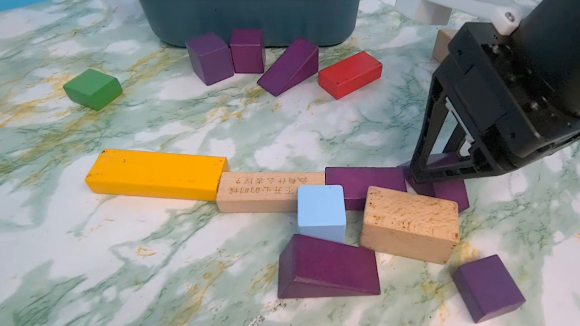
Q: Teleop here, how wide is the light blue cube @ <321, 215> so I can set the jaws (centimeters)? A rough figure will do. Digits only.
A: 3
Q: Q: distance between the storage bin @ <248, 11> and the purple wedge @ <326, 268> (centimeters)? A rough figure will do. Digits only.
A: 26
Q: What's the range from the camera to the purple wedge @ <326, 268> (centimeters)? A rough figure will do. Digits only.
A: 20
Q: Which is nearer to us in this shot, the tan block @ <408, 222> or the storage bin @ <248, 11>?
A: tan block
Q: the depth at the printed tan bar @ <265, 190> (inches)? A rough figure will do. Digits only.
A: 9
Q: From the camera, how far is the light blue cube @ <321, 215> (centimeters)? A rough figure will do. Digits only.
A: 21
